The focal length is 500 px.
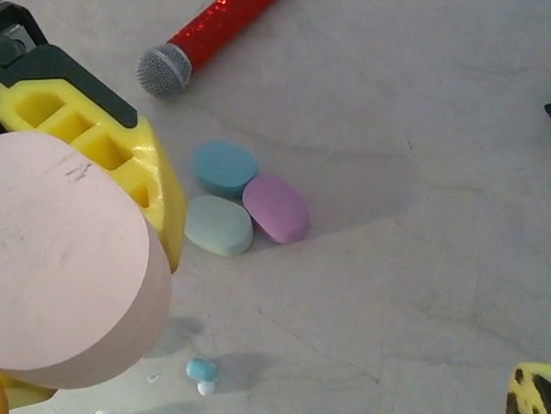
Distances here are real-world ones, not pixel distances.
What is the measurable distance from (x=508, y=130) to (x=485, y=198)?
0.240ft

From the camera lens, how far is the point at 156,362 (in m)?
0.366

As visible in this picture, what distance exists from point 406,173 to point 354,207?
0.055 m

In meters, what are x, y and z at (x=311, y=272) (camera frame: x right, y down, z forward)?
(0.028, 0.051, 0.390)

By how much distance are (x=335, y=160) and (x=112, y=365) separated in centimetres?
36.3

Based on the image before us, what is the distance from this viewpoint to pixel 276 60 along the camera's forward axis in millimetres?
505

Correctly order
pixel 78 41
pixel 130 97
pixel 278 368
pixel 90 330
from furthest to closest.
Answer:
pixel 78 41 > pixel 130 97 > pixel 278 368 > pixel 90 330

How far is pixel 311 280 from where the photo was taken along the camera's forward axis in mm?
387

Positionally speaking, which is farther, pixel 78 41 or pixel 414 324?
pixel 78 41

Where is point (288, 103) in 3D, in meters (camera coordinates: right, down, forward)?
(0.012, -0.098, 0.476)

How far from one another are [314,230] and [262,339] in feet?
0.318

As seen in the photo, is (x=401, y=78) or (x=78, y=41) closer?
(x=401, y=78)

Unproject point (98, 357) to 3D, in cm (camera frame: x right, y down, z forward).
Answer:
(-3.1, 2.6, 8.5)

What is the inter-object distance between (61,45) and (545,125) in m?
0.502

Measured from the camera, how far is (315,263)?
1.289 ft

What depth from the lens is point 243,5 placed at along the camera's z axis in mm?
505

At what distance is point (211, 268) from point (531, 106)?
0.311 meters

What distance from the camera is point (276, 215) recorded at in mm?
389

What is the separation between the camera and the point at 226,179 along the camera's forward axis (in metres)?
0.411

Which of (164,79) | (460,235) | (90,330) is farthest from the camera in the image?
(164,79)

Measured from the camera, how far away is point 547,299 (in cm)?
36.3

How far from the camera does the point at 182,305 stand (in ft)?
1.268
